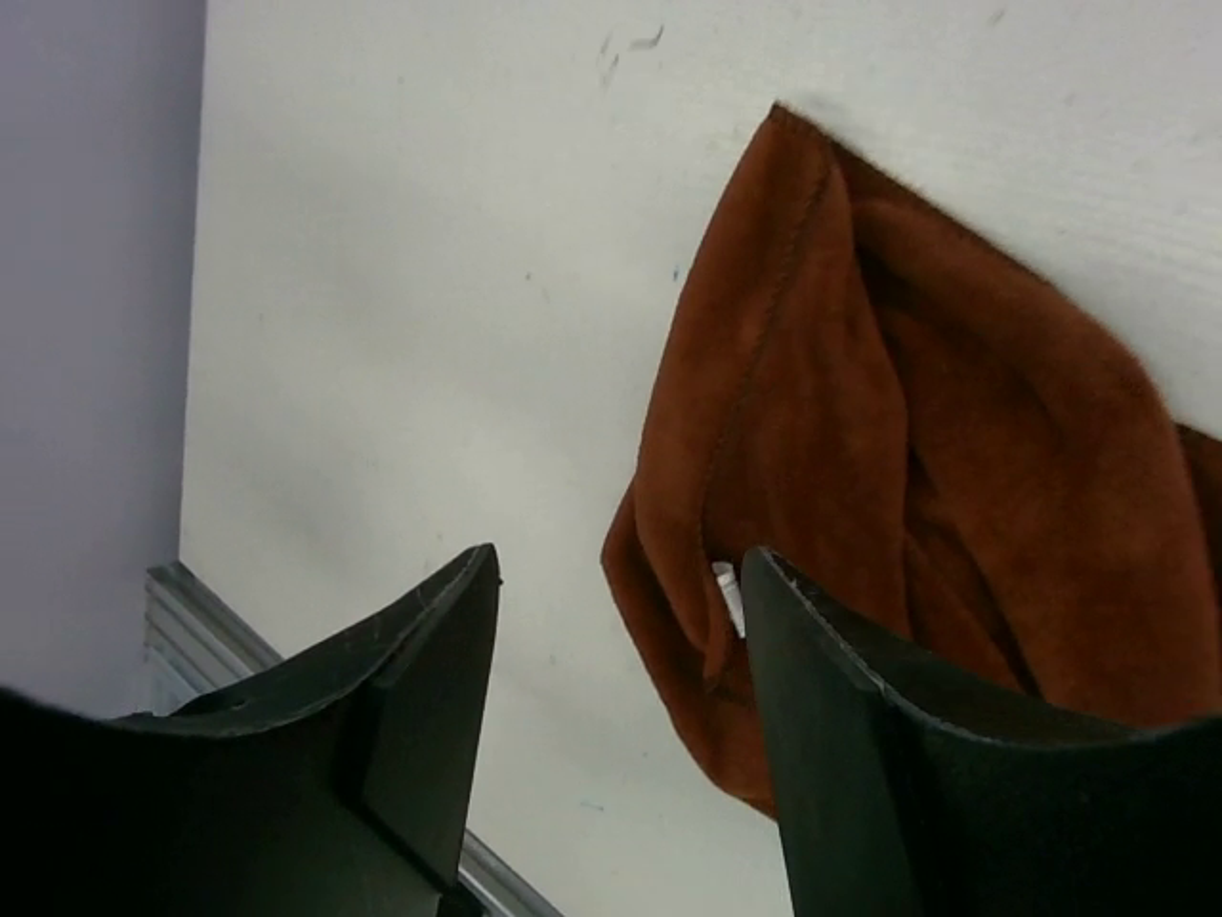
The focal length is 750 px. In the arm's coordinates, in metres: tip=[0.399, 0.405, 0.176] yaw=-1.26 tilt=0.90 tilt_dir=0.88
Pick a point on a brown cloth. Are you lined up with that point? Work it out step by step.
Brown cloth: pixel (884, 405)
Where the gripper would land if lowered vertically: (821, 479)
Error right in the picture ≈ 0.017 m
Error up in the picture ≈ 0.025 m
Picture right, in the arm's axes = (cos(yaw), sin(yaw)) = (cos(-1.26), sin(-1.26)) = (0.306, -0.952)
Picture up, in the arm's axes = (-sin(yaw), cos(yaw)) = (0.952, 0.306)
Move = error right × picture right + error up × picture up = 0.017 × (0.306, -0.952) + 0.025 × (0.952, 0.306) = (0.029, -0.009) m
New position = tip + move = (0.399, 0.405) + (0.029, -0.009) = (0.428, 0.396) m
Length of the move = √(0.029² + (-0.009)²) = 0.030 m
Lined up (within 0.02 m)? 0.030 ≥ 0.02, so no
